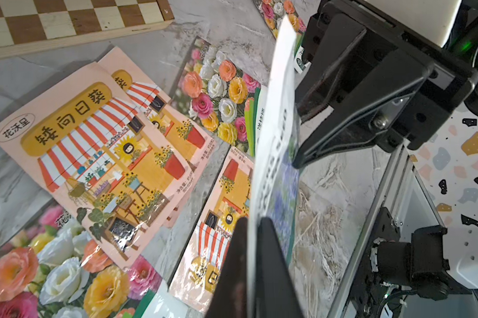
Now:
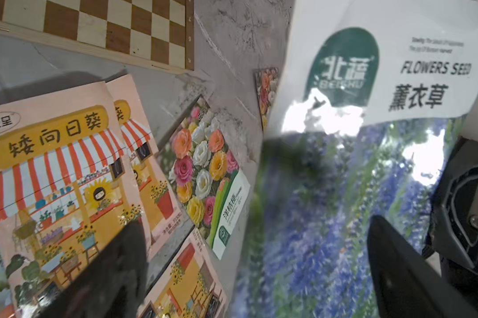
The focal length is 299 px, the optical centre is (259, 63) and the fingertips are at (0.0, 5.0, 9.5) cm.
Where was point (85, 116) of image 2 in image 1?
[88, 95]
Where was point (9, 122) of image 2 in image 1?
[27, 122]
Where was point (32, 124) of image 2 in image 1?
[46, 117]
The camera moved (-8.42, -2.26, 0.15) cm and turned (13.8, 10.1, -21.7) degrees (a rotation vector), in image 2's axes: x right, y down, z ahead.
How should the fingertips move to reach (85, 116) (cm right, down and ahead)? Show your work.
In image 1: (88, 95)
Lens distortion: small
Corrected for the turn = (88, 95) rotated by (-13.8, -10.1, 21.7) degrees = (-11, 89)
Shift in x = -11 - 85 = -96 px
Pixels from centre = -11 - 259 = -270 px
Depth = (focal length * move right - pixels from centre * move ahead) / shift = (299 * (-8.42) - (-270) * 0.15) / (-96) = (-2517.58 - (-40.5)) / (-96) = -2477.08 / (-96) = 25.8 cm
Right of the camera ~ -15.0 cm
Down from the camera ~ 4.2 cm
From the fingertips = (right, down, depth) - fingertips = (-15.0, 4.2, 25.8) - (0.0, 5.0, 9.5) = (-15.0, -0.8, 16.3) cm
Is that point where the fingertips would close? no
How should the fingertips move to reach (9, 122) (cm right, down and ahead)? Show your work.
In image 1: (27, 122)
Lens distortion: small
Corrected for the turn = (27, 122) rotated by (-13.8, -10.1, 21.7) degrees = (-108, 92)
Shift in x = -108 - 9 = -117 px
Pixels from centre = -108 - 259 = -367 px
Depth = (focal length * move right - pixels from centre * move ahead) / shift = (299 * (-8.42) - (-367) * 0.15) / (-117) = (-2517.58 - (-55.05)) / (-117) = -2462.53 / (-117) = 21.0 cm
Right of the camera ~ -17.6 cm
Down from the camera ~ 3.8 cm
From the fingertips = (right, down, depth) - fingertips = (-17.6, 3.8, 21.0) - (0.0, 5.0, 9.5) = (-17.6, -1.2, 11.5) cm
Is that point where the fingertips would close? no
